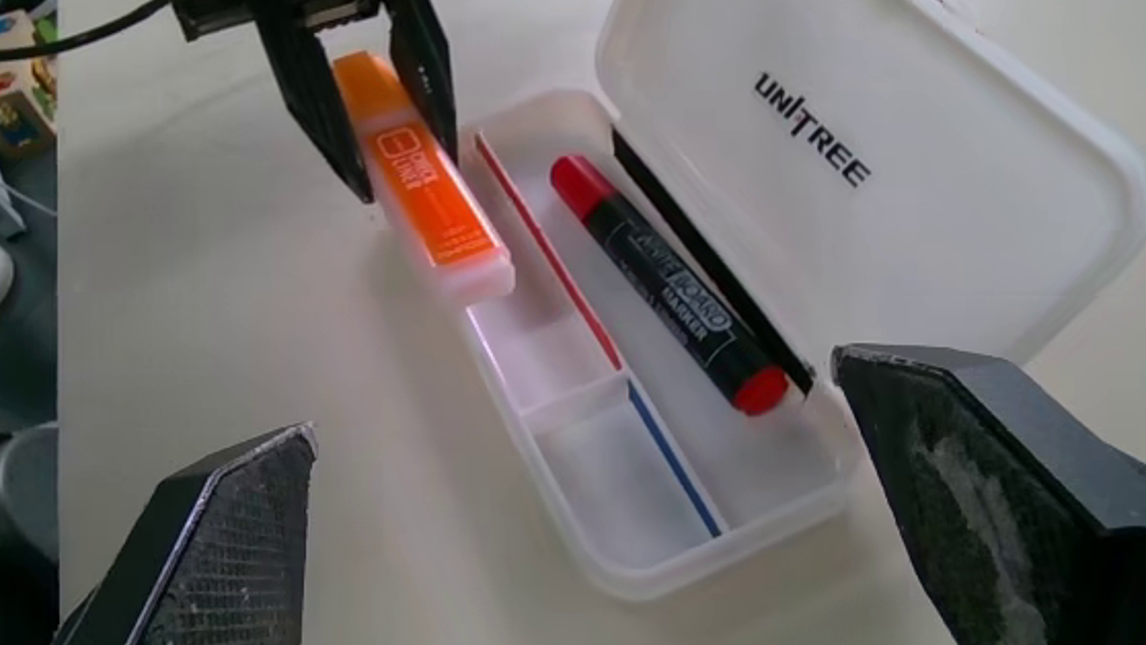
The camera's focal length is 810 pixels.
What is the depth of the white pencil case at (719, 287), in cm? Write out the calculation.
Real span ≈ 16.4 cm
Edge pixels: (543, 496), (950, 14)
Span in the image = √((950 - 543)² + (496 - 14)²) = 631 px
Depth = focal length · real span / span in the image = 810 · 16.4 / 631 = 21.1 cm
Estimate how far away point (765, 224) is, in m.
0.258
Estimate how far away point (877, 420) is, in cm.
9.6
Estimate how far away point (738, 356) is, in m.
0.243
